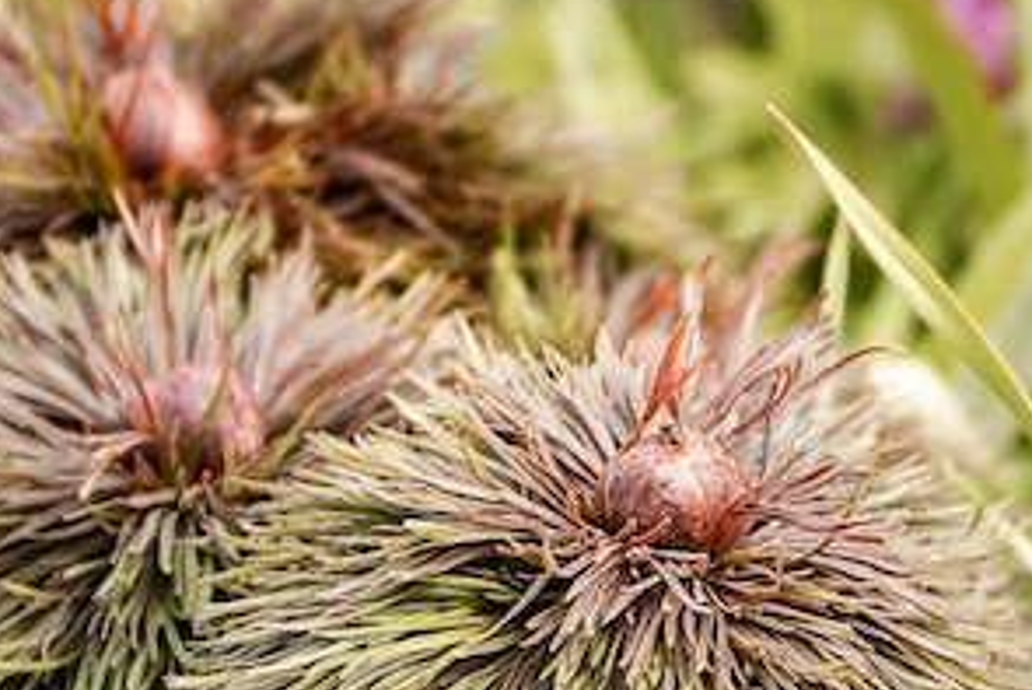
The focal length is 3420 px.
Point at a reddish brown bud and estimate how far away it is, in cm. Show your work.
Position in the image: (676, 495)
Edges: (603, 481), (743, 506)
Size in the image = sqrt((743 - 603)^2 + (506 - 481)^2) = 142 px
Real size ≈ 1.6 cm
Distance = focal length * real size / size in the image = 3420 * 1.6 / 142 = 38.5 cm
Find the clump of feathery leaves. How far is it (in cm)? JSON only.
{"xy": [215, 124], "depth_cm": 46.4}
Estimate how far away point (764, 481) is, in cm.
40.0
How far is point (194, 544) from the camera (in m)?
0.410
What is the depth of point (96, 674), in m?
0.409
